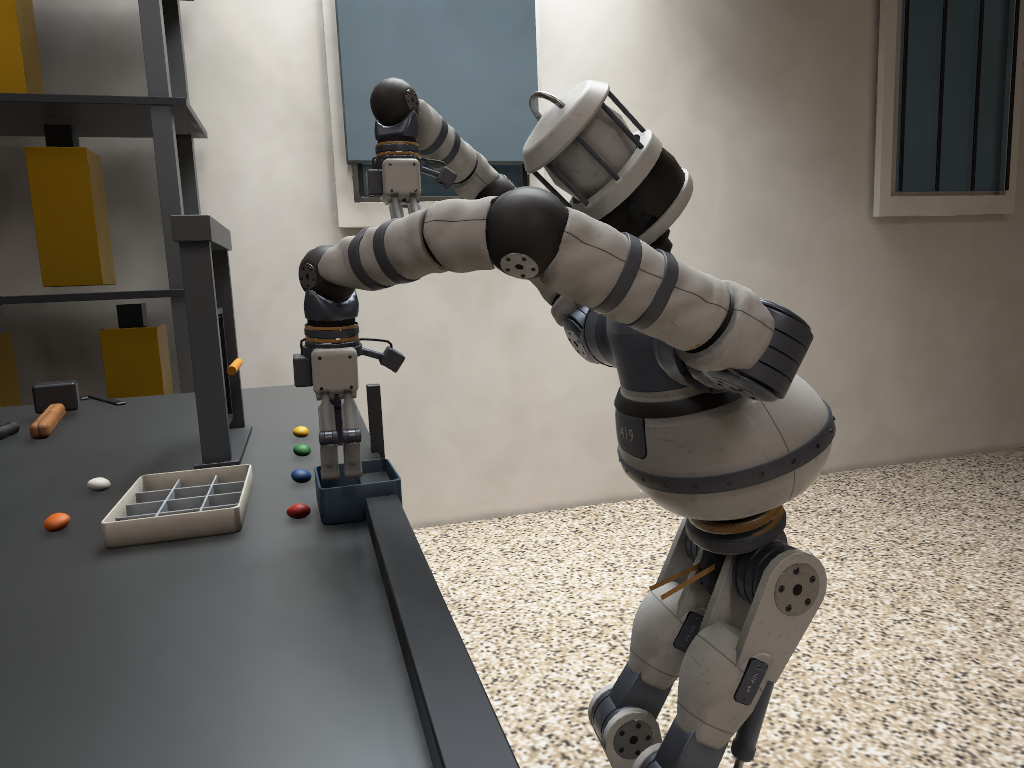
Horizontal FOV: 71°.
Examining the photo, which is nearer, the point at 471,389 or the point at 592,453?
the point at 471,389

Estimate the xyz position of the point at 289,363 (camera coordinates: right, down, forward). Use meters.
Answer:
(-0.941, -0.087, 3.038)

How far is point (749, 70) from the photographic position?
135.82 inches

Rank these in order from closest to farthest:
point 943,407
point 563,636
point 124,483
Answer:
point 124,483
point 563,636
point 943,407

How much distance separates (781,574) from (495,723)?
0.67 metres

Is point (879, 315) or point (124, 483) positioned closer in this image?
point (124, 483)

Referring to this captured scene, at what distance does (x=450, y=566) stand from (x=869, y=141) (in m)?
2.98

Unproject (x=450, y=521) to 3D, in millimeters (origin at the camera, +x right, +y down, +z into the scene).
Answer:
(-285, 637, 3328)

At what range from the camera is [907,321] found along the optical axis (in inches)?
153.70

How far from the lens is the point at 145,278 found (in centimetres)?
284.4

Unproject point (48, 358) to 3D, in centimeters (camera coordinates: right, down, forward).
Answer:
(-179.7, -9.9, 278.6)

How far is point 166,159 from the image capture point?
7.527 ft

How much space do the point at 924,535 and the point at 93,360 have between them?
3.42m

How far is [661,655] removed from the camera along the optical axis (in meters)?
1.12

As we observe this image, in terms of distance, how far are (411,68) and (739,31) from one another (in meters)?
1.63

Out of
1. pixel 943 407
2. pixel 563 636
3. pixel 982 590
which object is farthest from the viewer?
pixel 943 407

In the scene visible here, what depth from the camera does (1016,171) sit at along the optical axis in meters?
3.89

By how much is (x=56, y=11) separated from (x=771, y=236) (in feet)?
10.47

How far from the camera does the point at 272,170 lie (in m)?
2.92

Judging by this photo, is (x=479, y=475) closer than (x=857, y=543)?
No

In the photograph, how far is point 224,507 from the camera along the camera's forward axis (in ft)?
2.96

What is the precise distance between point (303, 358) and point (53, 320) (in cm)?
246.8

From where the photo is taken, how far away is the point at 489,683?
2.01 m
